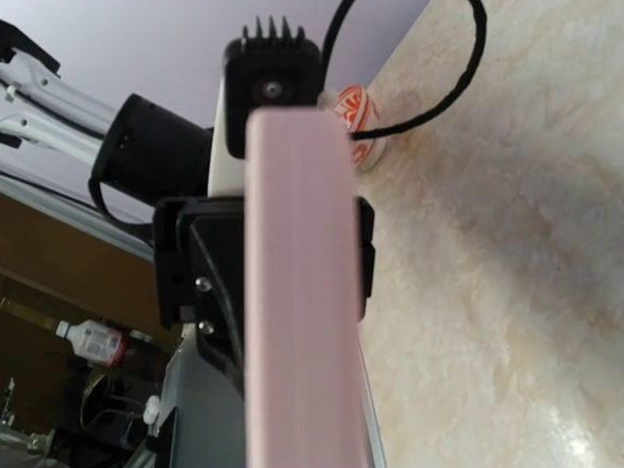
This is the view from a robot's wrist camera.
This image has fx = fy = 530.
Estimate the distance from the camera to point 455,26. (Unit: cm) Roughly is fine. Spell it out.

fifty-six centimetres

Tell me how far into the scene point 612,211 sits, measured from the camera. (Unit: cm) Roughly is fine. Spell it out.

twenty-eight centimetres

I want to know how far point 3,182 is from the camera. (Unit: cm) Roughly is fine. Spell it out.

seventy-seven centimetres

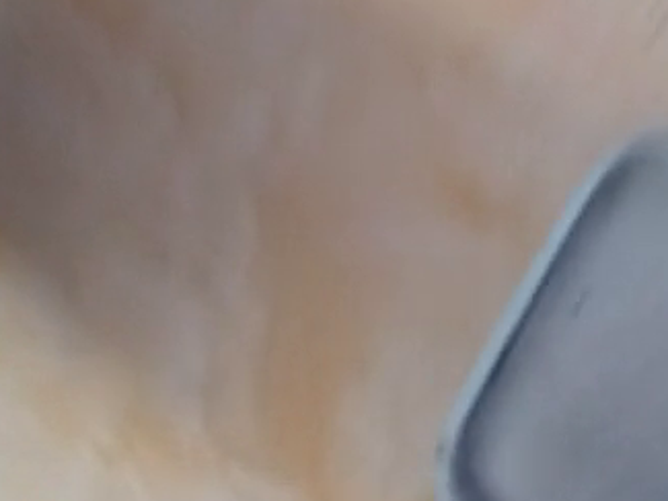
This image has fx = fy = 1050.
Estimate the distance from the camera to point 157,286. (Unit: cm) Roughly is fine. Spell it out.

nineteen centimetres

Tell me how far into the scene point 171,72 sits, measured from the camera. (Unit: cm) Roughly is fine. Spell it out.

twenty centimetres

I want to know how far point 578,70 is from the camera. (Unit: cm) Roughly is fine. Spell it out.

eighteen centimetres

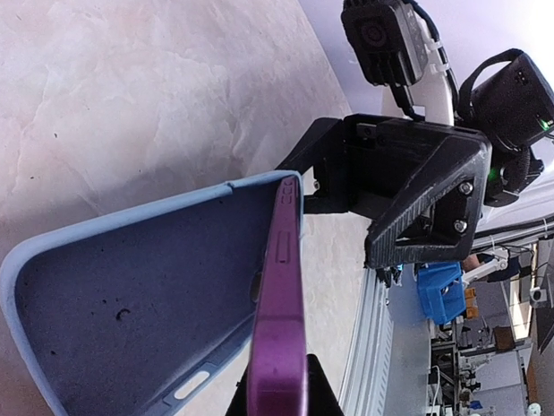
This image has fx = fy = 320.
Estimate the distance from the camera to point 502,232. (Unit: cm) Roughly is fine. Spell it out.

sixty-two centimetres

Tell me how far into the scene point 174,324 sits, measured from the camera. (Unit: cm) Roughly is fine. Spell it out.

eleven centimetres

I want to know how far point 140,195 is from the camera. (Unit: cm) Roughly is fine. Spell it out.

twelve centimetres

